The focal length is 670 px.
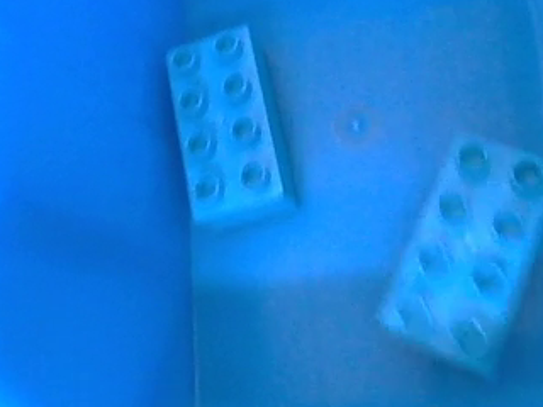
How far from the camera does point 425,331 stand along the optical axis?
18.9 centimetres

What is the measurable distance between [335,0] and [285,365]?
131 mm

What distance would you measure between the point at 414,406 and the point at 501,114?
0.10 meters

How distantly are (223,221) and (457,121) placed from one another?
85mm

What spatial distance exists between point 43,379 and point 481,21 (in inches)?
6.98

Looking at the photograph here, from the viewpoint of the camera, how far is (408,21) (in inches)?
9.21

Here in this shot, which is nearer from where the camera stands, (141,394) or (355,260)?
(141,394)

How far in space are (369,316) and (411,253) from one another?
0.100 feet

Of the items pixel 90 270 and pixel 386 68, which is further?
pixel 386 68

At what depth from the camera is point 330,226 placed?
0.737 ft

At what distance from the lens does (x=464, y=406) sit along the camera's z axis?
0.657 feet

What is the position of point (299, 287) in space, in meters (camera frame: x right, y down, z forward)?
(0.009, 0.028, 0.223)

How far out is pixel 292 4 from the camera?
0.25 metres

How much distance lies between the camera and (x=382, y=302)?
0.21 meters

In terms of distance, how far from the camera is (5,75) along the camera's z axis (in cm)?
15.0

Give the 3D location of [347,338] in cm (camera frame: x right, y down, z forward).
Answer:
(2.5, 4.4, 21.5)

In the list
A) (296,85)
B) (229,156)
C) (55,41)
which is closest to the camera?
(55,41)

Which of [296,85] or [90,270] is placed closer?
[90,270]

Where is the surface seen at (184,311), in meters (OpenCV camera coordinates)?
(-0.029, 0.036, 0.223)

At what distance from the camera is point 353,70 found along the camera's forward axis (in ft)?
0.77

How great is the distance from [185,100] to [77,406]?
11.0 cm

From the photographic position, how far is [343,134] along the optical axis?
231 mm

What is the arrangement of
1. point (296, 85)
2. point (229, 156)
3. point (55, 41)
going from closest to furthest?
1. point (55, 41)
2. point (229, 156)
3. point (296, 85)
